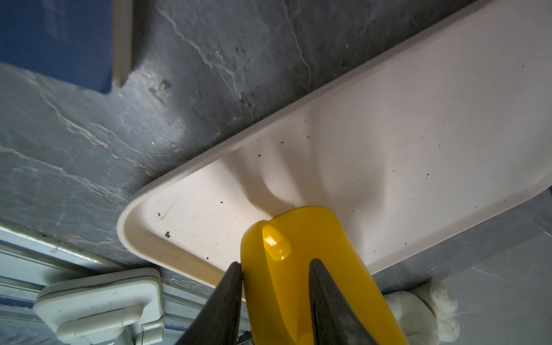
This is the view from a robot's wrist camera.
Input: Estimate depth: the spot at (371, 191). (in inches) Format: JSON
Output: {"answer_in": 6.2}
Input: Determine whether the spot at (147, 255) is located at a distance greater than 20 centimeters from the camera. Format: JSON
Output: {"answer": false}
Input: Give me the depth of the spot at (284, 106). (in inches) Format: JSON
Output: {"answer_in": 3.7}
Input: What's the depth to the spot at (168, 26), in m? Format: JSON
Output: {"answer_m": 0.066}
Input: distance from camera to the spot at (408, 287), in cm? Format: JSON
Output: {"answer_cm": 46.1}
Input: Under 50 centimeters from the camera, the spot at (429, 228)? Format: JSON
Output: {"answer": true}
